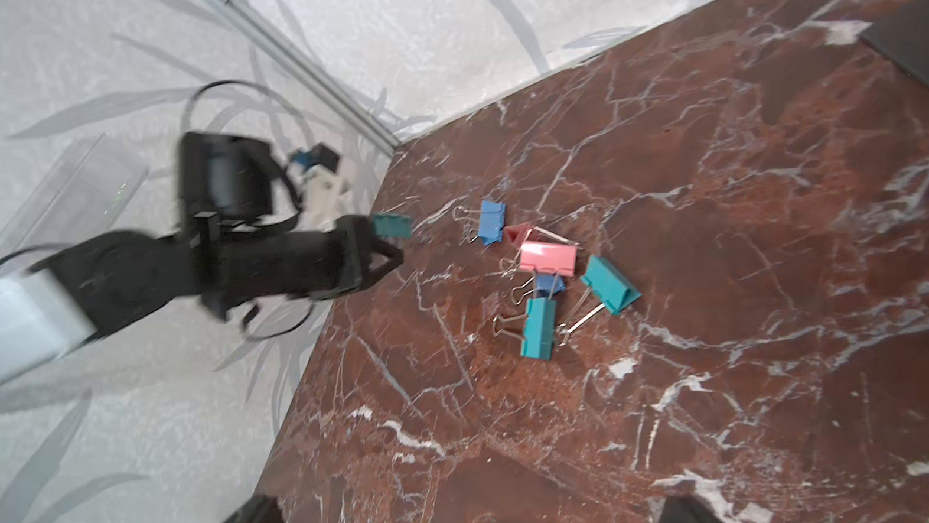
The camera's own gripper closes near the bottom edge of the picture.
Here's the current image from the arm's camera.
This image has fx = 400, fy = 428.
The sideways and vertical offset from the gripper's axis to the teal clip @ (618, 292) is 4.8 in right and 2.6 in down.
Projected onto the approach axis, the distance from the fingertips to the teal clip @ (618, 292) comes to 9.1 in.
